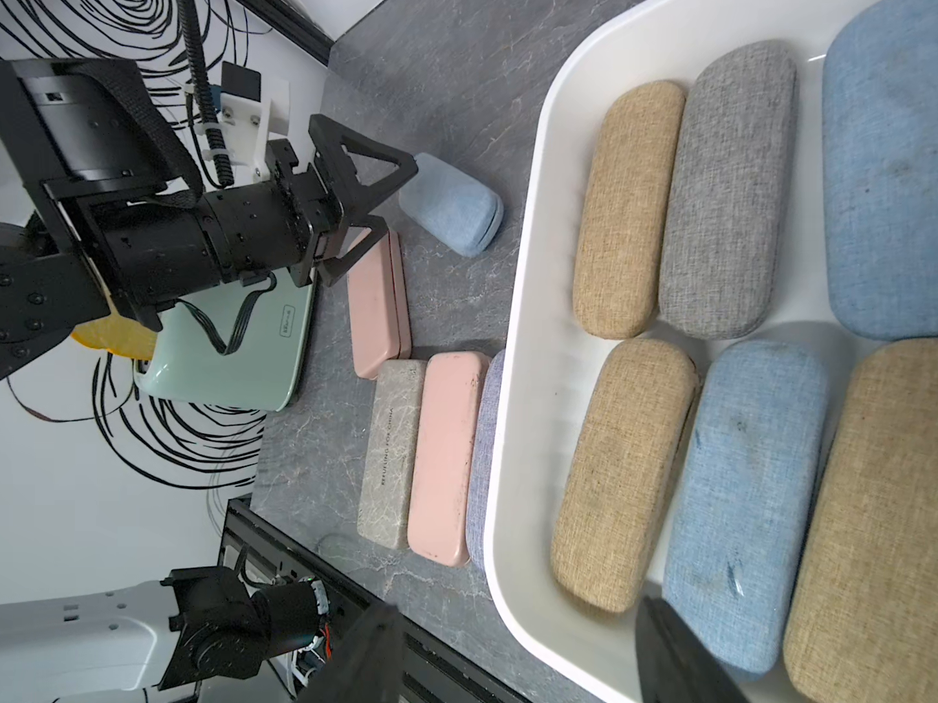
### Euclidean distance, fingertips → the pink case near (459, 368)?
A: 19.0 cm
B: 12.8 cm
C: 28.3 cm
C: 28.3 cm

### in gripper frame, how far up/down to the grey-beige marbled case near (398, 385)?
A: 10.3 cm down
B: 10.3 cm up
A: 10.3 cm down

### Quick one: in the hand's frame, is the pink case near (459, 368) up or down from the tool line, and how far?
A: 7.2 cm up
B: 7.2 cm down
B: 7.2 cm down

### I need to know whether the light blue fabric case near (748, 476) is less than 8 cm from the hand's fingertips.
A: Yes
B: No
B: No

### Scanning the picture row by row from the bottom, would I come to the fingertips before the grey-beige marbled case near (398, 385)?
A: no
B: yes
B: yes

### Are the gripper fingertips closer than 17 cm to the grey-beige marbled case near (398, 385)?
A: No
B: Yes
A: No

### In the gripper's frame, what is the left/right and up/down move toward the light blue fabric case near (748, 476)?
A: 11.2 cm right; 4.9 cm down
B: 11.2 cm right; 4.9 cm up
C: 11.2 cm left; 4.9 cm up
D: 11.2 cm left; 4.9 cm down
A: 11.2 cm right; 4.9 cm down

